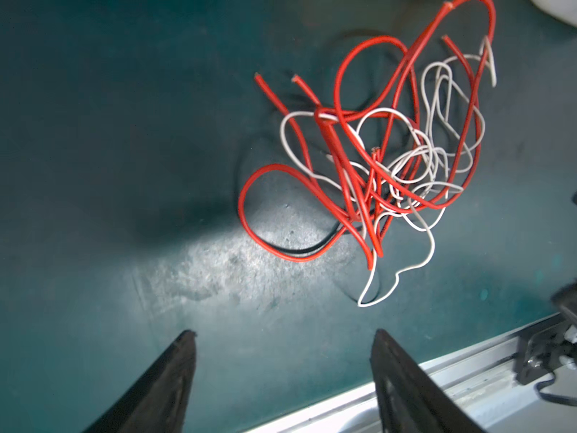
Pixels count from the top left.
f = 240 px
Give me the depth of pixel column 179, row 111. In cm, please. 12.7cm
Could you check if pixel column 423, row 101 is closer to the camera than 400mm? yes
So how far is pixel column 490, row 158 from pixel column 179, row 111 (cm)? 24.7cm
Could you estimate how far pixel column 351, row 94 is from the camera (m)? 0.157m
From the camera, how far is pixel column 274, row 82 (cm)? 13.9cm
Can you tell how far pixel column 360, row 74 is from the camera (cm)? 15.6cm
